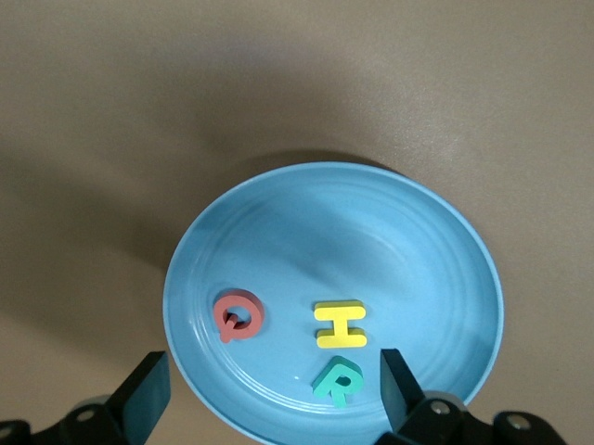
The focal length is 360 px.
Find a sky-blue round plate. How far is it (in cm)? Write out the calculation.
Location: (418, 241)
Edge pixels: (163, 303), (503, 303)
Apparent size = 503 − 163 = 340 px
Physical size ≈ 19.2 cm
Distance = focal length × physical size ÷ apparent size = 360 × 19.2 ÷ 340 = 20.3 cm
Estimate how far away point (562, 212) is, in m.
0.204
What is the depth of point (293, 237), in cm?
21.7
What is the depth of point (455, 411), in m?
0.102
